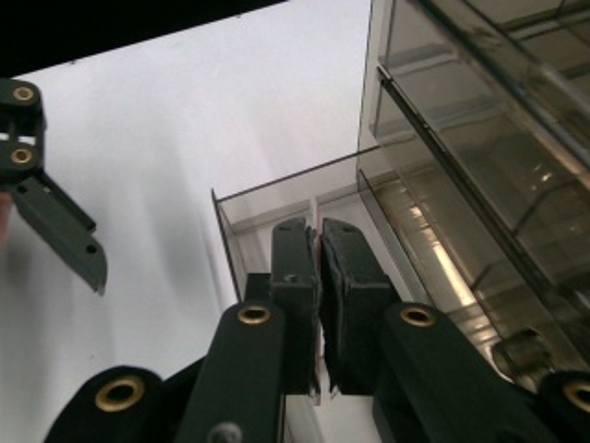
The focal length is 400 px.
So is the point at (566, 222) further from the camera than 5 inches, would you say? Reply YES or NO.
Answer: NO
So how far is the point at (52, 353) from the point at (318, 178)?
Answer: approx. 5.5 inches
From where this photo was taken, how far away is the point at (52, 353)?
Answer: approx. 6.6 inches
